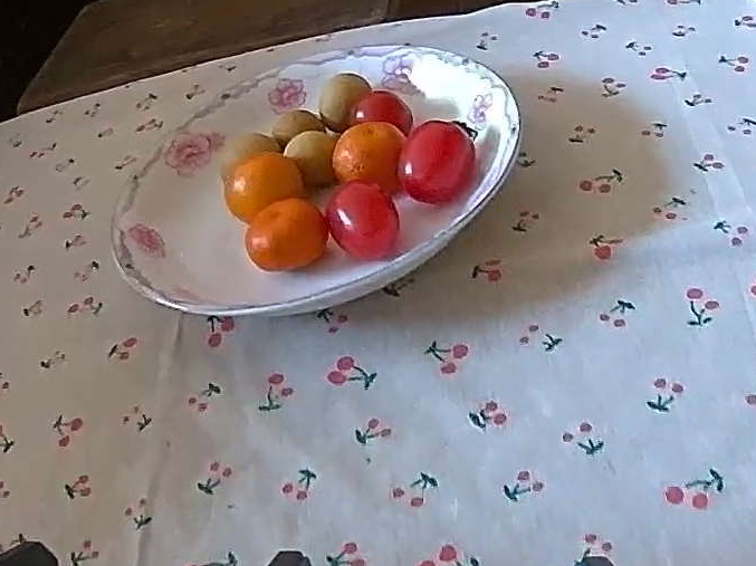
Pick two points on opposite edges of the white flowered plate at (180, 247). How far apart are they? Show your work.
Actual size ≈ 18.0 cm
Opposite edges: (115, 250), (519, 116)
Size in pixels = √((519 − 115)² + (250 − 116)²) = 426 px
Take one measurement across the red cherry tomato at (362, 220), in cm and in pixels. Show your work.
Actual size ≈ 2.9 cm
Opposite edges: (326, 220), (399, 220)
Size in pixels = 399 − 326 = 73 px
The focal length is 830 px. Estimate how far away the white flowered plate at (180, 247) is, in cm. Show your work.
Distance from the camera = focal length × actual size ÷ size in pixels = 830 × 18.0 ÷ 426 = 35.1 cm
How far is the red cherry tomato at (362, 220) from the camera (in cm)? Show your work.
Distance from the camera = focal length × actual size ÷ size in pixels = 830 × 2.9 ÷ 73 = 33.0 cm
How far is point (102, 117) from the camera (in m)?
0.479
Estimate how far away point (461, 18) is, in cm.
45.3
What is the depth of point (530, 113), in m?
0.387
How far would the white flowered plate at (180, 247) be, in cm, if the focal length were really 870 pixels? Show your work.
Distance from the camera = focal length × actual size ÷ size in pixels = 870 × 18.0 ÷ 426 = 36.8 cm
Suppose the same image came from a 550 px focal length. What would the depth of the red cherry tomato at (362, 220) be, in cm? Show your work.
Distance from the camera = focal length × actual size ÷ size in pixels = 550 × 2.9 ÷ 73 = 21.8 cm
